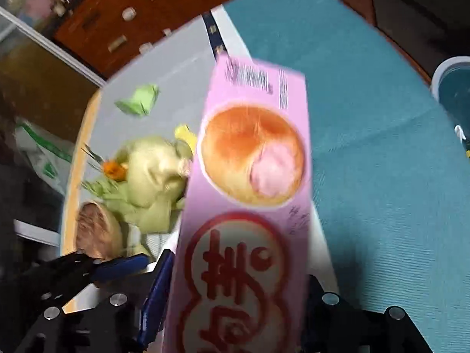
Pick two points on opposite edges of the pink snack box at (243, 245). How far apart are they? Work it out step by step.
Physical size ≈ 4.2 cm
Endpoints: (179, 236), (307, 255)
Size in pixels = √((307 − 179)² + (255 − 236)²) = 129 px
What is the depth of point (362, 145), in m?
0.160
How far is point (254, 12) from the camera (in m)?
0.294
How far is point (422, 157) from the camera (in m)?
0.130
